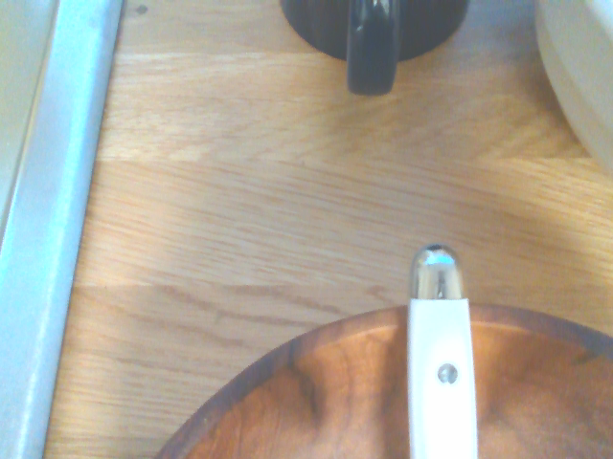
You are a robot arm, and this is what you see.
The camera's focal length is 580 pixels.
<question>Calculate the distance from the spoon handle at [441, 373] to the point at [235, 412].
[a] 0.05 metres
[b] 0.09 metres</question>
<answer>[a] 0.05 metres</answer>
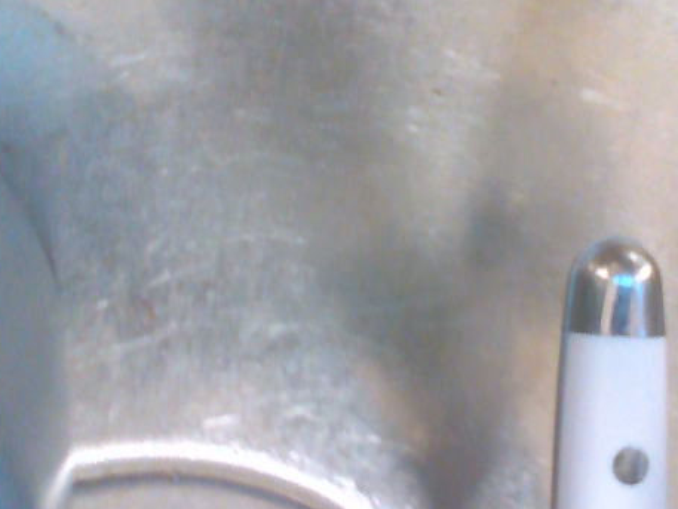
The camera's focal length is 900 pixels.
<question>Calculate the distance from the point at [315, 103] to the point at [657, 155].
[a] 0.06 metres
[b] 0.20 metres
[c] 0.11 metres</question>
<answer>[a] 0.06 metres</answer>
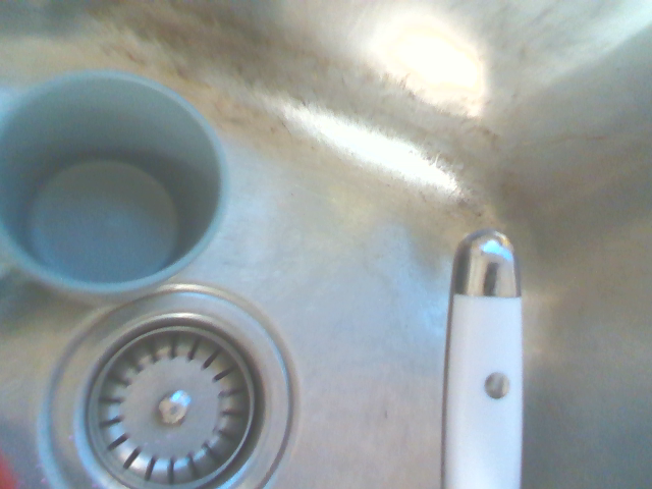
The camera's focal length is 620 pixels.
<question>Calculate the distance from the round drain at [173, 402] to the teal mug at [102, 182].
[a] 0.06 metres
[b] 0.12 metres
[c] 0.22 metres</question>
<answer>[b] 0.12 metres</answer>
